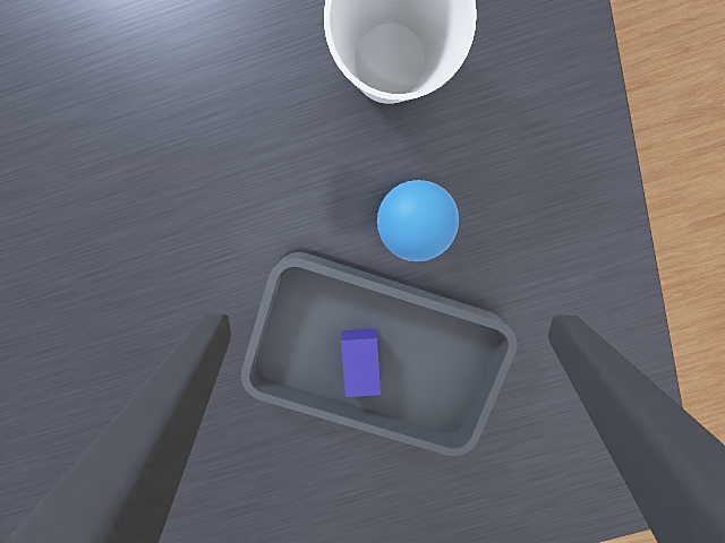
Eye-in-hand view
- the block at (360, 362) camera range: 33.7 cm
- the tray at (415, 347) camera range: 35.9 cm
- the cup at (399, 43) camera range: 31.1 cm
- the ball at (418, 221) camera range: 28.4 cm
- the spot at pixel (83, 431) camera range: 37.7 cm
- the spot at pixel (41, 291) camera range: 35.2 cm
